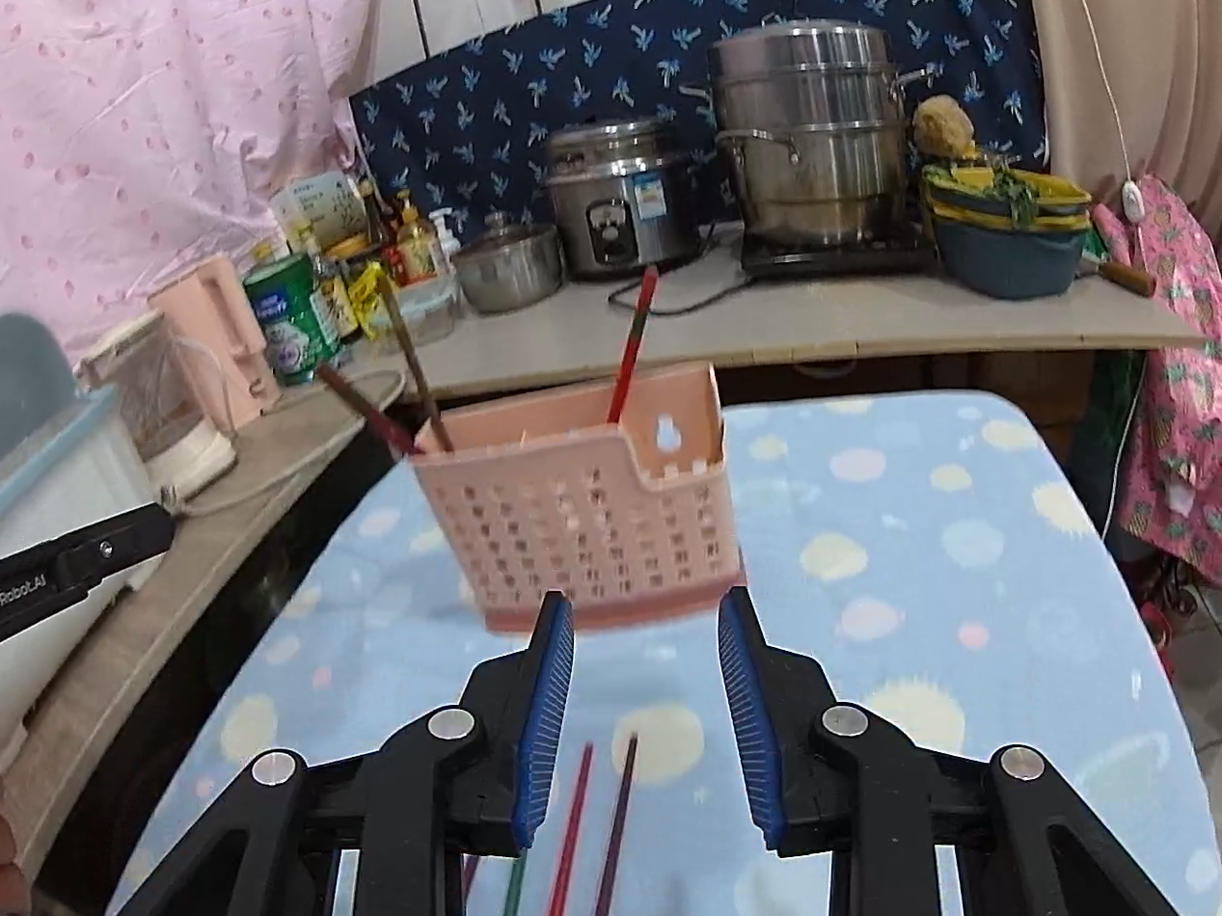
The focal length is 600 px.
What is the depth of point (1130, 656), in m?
0.259
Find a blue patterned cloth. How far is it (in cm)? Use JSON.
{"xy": [456, 130], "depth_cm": 110.3}
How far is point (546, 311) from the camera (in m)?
0.909
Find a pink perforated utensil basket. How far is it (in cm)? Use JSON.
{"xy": [547, 496], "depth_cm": 33.7}
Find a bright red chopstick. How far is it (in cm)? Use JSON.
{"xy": [574, 813], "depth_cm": 28.0}
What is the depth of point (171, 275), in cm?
70.3
